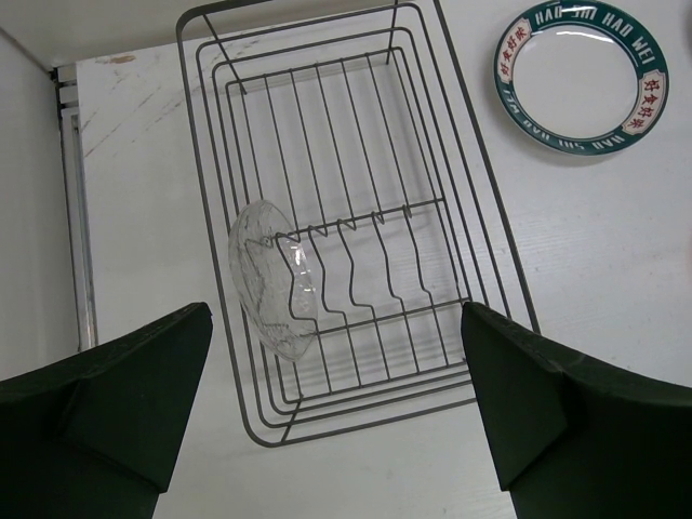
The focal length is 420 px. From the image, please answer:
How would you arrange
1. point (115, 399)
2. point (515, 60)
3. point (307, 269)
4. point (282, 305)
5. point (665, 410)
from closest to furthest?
point (665, 410)
point (115, 399)
point (282, 305)
point (307, 269)
point (515, 60)

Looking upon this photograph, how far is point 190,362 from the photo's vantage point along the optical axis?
0.13 metres

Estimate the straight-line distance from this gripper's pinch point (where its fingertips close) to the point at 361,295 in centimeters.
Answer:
30.9

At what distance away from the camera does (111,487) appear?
0.09 metres

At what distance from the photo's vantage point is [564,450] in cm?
7.8

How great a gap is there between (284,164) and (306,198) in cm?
4.8

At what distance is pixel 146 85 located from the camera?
504 millimetres

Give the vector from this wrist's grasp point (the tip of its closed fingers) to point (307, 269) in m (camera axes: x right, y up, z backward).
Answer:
(-0.039, 0.012, -0.314)

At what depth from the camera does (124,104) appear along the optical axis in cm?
50.0

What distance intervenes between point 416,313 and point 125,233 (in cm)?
33.5

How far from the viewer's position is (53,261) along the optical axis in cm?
47.6

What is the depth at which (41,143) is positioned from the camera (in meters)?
0.50

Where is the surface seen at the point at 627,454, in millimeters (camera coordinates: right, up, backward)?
(41, -28, -61)

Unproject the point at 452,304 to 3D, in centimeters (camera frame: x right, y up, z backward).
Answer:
(11.1, -4.2, -45.5)

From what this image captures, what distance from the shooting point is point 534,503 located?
9.3cm

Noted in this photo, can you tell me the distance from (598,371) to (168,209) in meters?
0.48

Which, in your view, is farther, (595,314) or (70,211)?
(70,211)

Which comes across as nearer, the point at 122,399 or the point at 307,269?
the point at 122,399

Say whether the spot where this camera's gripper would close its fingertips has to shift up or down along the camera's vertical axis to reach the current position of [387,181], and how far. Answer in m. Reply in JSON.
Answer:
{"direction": "up", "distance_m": 0.112}

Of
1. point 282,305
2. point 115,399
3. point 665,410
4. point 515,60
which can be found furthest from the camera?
point 515,60

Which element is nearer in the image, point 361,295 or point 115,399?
point 115,399

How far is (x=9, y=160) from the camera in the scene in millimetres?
444

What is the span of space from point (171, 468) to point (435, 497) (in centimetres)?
37.6

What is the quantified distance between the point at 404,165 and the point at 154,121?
0.983ft

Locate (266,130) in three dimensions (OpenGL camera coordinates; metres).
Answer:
(-0.096, 0.157, -0.492)

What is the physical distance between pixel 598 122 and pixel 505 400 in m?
0.49

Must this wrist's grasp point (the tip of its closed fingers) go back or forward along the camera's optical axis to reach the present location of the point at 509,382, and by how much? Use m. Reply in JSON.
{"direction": "back", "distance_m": 0.045}
